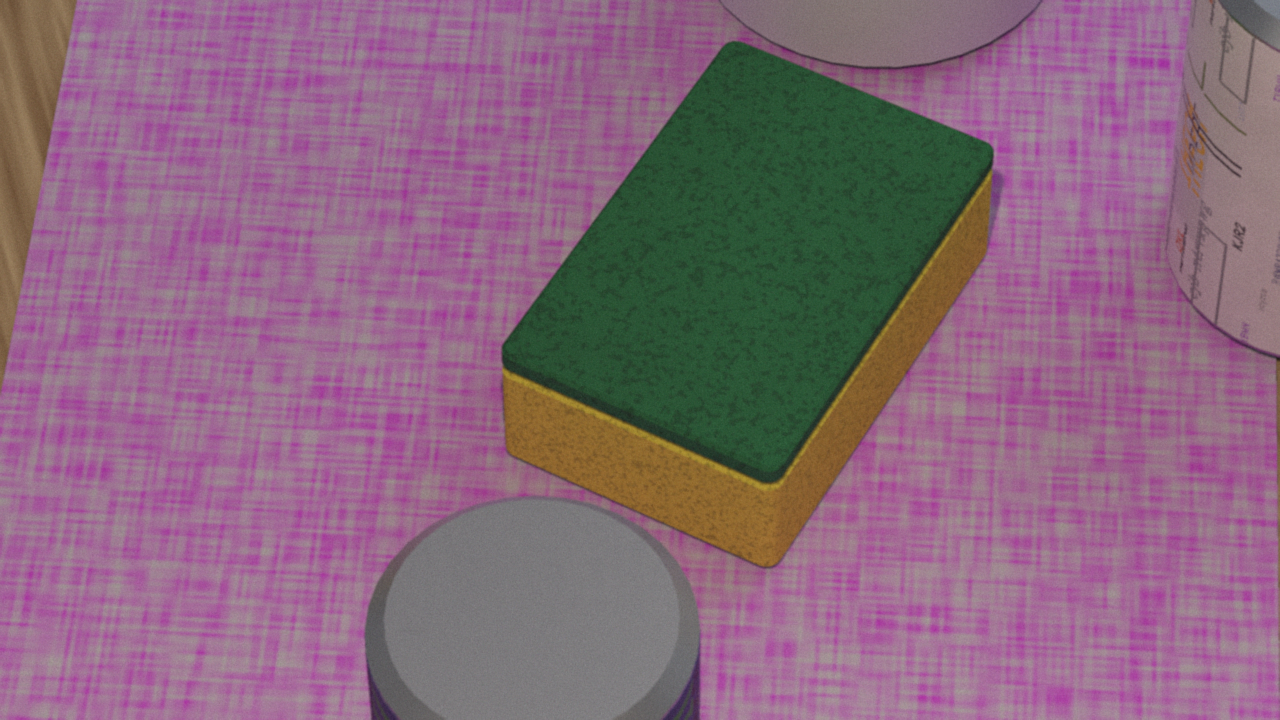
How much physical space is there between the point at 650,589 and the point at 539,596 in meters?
0.022

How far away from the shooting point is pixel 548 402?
3.686ft

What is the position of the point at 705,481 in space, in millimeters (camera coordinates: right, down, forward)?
(15, 27, 1114)

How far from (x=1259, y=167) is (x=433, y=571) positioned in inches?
9.54

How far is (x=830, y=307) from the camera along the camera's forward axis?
1.127 meters

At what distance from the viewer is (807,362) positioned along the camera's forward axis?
1117mm

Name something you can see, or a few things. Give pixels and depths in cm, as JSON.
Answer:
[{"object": "sponge", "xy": [747, 301], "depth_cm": 112.8}]

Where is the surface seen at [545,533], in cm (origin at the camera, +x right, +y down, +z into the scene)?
(-1.9, 3.4, 98.4)

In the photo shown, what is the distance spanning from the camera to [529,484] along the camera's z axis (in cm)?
114.4

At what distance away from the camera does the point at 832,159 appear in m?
1.155

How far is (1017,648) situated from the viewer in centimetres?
111.5

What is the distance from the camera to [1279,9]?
1086 millimetres

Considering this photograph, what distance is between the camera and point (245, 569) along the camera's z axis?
44.48 inches

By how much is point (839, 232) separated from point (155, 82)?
0.189 meters

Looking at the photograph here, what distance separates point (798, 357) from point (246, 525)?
133 mm
